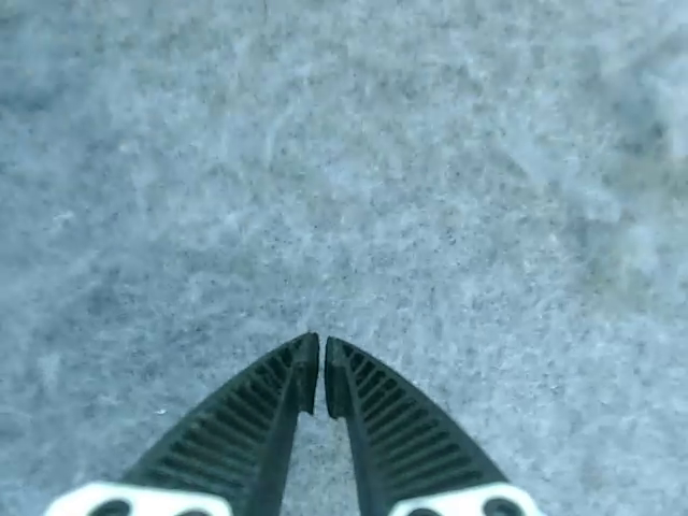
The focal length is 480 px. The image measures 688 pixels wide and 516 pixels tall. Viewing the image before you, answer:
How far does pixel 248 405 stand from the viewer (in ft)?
0.328

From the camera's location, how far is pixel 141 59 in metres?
0.142

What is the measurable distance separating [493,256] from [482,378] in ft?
0.115

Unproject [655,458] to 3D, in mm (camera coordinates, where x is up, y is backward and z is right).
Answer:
(-56, -136, 83)

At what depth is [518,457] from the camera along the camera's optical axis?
13.4cm

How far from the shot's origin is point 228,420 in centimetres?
9.5

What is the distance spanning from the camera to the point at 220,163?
0.140 meters

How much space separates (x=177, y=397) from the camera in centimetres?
13.3

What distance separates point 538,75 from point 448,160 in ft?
0.124

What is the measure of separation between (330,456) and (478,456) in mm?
58

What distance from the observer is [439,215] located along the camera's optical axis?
0.141 metres

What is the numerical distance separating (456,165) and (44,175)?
118mm

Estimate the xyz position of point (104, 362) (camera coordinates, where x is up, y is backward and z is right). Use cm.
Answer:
(-2.9, -13.4, -6.9)

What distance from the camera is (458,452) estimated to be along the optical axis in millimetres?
88

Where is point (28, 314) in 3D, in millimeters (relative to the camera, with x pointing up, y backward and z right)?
(-15, -134, -91)

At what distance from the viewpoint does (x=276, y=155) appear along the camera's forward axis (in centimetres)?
14.1

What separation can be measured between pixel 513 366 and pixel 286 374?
6.6cm

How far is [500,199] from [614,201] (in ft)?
0.110
